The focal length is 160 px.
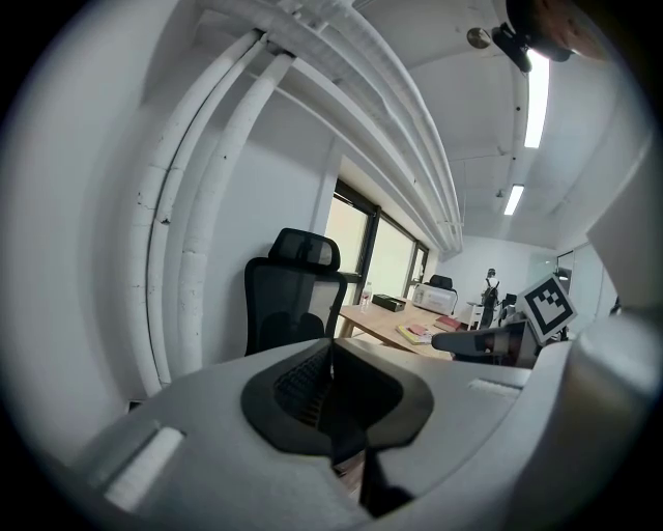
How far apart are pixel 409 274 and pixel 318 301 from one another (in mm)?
2836

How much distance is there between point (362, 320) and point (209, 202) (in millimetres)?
969

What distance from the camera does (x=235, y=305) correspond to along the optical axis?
2.310ft

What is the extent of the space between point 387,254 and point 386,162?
54.10 inches

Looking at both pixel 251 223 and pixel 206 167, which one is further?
pixel 251 223

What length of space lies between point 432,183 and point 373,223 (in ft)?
2.574

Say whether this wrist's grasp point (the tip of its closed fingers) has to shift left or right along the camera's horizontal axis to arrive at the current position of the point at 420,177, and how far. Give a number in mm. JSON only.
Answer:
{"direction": "right", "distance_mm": 851}

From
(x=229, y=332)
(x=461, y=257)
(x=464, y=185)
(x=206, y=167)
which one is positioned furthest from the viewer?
(x=461, y=257)

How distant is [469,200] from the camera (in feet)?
10.166

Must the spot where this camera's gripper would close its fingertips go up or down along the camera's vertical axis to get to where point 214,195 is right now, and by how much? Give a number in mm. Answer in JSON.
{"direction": "up", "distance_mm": 262}

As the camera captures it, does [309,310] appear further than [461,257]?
No

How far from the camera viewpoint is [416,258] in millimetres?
3253

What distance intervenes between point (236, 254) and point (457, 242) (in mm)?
4353

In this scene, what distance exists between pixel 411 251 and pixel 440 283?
102.9cm

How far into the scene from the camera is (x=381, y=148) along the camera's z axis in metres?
1.088

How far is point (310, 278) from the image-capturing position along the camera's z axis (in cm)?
79.6

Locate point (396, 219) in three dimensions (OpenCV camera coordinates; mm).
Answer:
(947, -635, 2099)

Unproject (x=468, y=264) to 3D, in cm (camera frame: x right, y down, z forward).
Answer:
(385.9, 4.0, 351.9)

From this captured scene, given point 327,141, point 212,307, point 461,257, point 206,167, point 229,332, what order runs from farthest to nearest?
point 461,257 > point 327,141 > point 229,332 > point 212,307 > point 206,167

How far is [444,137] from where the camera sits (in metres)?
1.698

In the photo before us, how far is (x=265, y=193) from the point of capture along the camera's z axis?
70.7 cm

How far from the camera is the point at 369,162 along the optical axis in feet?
3.807

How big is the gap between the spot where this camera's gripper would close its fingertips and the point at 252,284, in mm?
662

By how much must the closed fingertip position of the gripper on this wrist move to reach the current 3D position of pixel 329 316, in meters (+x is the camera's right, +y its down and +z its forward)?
(-0.009, 0.233, 0.704)

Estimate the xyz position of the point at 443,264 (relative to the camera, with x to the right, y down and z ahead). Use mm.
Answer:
(3329, 42, 3992)

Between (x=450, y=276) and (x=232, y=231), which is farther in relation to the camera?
(x=450, y=276)

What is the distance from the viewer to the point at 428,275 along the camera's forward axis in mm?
3600
